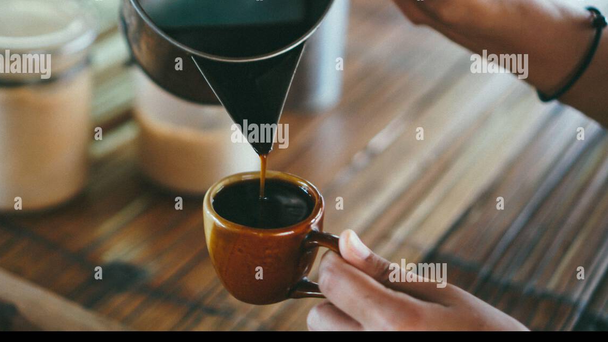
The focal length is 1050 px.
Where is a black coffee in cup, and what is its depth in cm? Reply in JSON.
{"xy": [266, 207], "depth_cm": 56.8}
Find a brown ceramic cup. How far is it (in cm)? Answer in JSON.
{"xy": [265, 248], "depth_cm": 53.9}
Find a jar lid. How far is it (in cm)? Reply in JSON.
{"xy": [16, 31], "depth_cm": 72.3}
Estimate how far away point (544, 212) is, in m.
0.740
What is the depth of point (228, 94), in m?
0.571
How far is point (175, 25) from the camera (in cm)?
62.0
